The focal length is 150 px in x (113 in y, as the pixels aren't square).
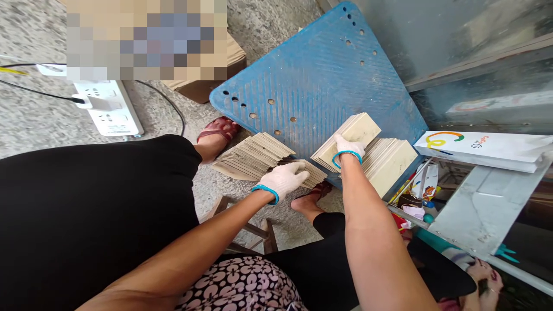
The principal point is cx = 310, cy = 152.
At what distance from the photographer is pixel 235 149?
13.70 inches

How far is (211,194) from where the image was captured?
55.4 cm

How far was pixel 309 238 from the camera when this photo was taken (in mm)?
784

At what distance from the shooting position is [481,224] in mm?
453

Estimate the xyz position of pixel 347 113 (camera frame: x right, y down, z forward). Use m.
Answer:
(0.127, -0.176, 0.499)

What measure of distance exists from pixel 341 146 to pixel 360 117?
0.553 ft

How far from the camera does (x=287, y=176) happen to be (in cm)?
29.7

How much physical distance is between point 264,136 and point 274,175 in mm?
134

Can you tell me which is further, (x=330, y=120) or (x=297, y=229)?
(x=297, y=229)

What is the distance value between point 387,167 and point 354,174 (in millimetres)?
216

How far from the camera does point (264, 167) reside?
0.384 m

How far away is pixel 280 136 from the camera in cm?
42.1

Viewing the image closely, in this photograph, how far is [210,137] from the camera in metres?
0.468

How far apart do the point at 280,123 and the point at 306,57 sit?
250mm

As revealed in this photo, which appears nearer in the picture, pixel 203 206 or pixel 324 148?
pixel 324 148

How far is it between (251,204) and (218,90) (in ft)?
1.113

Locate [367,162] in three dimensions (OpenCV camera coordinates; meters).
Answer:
(0.194, 0.045, 0.500)

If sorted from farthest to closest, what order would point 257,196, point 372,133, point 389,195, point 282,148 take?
point 389,195
point 372,133
point 282,148
point 257,196

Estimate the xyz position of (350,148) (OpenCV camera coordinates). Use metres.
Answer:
(0.103, -0.014, 0.373)

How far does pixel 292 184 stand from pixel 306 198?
1.346 feet

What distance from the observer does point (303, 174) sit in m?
0.338

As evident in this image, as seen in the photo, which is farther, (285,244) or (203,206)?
(285,244)

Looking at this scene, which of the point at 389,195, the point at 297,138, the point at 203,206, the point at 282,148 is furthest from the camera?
the point at 389,195
